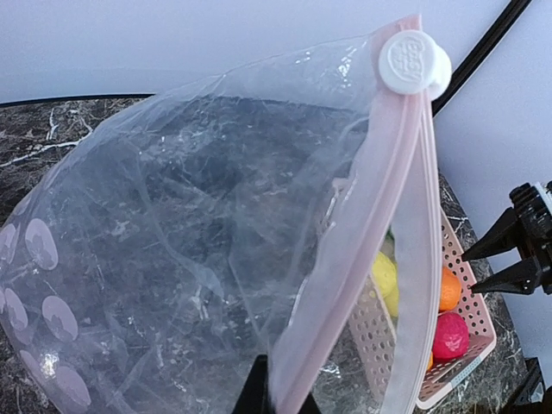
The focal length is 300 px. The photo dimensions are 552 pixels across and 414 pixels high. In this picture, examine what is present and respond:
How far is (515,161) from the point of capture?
0.53 metres

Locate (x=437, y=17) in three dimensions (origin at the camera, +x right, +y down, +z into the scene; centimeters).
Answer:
(36.0, -40.5, 46.7)

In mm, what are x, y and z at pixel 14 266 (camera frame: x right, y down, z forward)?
(-257, 59, 218)

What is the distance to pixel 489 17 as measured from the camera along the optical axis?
0.47 m

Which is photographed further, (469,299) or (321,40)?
(321,40)

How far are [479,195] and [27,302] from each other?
890 millimetres

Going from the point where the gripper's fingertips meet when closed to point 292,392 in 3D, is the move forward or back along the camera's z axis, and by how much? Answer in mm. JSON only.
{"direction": "back", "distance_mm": 26}

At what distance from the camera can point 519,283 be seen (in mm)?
223

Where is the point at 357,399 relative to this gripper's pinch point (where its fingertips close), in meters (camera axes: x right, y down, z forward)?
(0.106, 0.180, 0.206)

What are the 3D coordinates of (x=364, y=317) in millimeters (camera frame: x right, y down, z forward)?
(110, 126, 312)

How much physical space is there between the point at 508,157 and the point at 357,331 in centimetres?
58.6

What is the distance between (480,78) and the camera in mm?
582

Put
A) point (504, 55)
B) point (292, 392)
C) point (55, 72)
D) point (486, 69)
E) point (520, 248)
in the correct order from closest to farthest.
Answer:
point (292, 392) → point (520, 248) → point (55, 72) → point (504, 55) → point (486, 69)

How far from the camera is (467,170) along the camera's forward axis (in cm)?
65.8

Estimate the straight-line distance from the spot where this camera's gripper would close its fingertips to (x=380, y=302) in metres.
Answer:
0.23

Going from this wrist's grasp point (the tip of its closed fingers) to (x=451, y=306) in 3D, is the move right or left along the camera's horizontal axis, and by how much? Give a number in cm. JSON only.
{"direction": "right", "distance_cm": 26.2}

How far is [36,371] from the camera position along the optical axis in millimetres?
185

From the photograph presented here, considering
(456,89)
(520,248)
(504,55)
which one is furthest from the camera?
(456,89)

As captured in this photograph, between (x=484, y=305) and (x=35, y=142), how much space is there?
699mm

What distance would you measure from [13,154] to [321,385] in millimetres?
507

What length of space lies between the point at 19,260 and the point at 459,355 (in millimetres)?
542

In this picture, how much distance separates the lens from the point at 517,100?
1.644 ft

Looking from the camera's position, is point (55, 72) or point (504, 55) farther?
point (504, 55)

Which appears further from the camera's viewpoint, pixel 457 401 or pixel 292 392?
pixel 457 401

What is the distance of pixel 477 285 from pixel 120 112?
514 mm

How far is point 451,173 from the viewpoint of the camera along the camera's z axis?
705 millimetres

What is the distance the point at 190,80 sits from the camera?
1.565 ft
